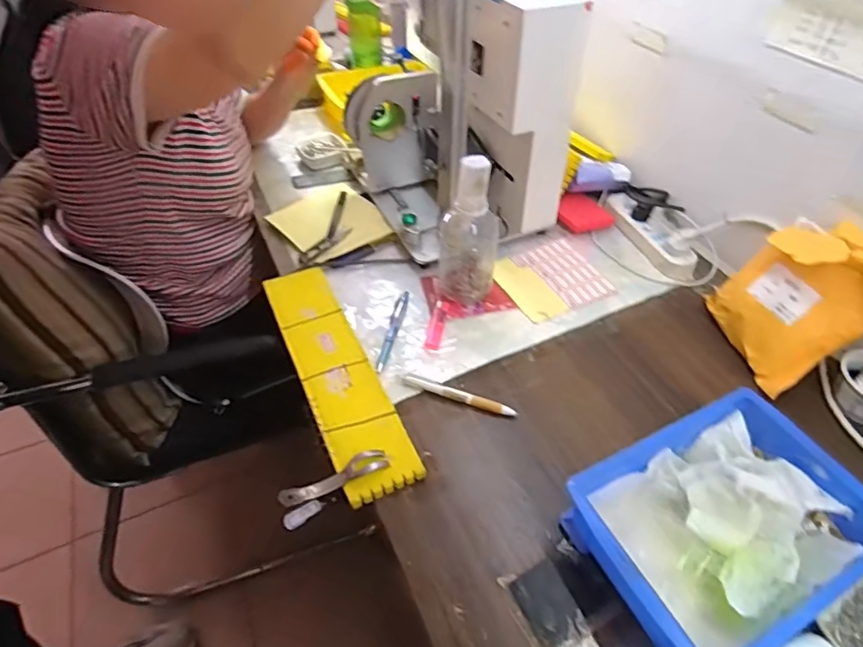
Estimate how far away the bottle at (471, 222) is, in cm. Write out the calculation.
Edge pixels: (472, 155), (467, 308)
Actual size across the view ≈ 19.8 cm
Apparent size = √((472 - 467)² + (308 - 155)²) = 153 px
Focal length ≈ 540 px
Depth = focal length · actual size / apparent size = 540 · 19.8 / 153 = 69.9 cm
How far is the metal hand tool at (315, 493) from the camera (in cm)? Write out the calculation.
Edge pixels: (283, 522), (385, 453)
Actual size across the view ≈ 12.4 cm
Apparent size = √((385 - 283)² + (522 - 453)²) = 123 px
Depth = focal length · actual size / apparent size = 540 · 12.4 / 123 = 54.4 cm
